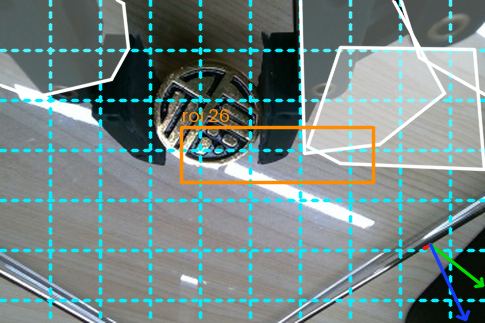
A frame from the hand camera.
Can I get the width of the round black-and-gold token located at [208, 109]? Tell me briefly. 3.0 cm
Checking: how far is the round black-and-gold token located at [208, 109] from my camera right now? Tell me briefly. Depth: 8.5 cm.
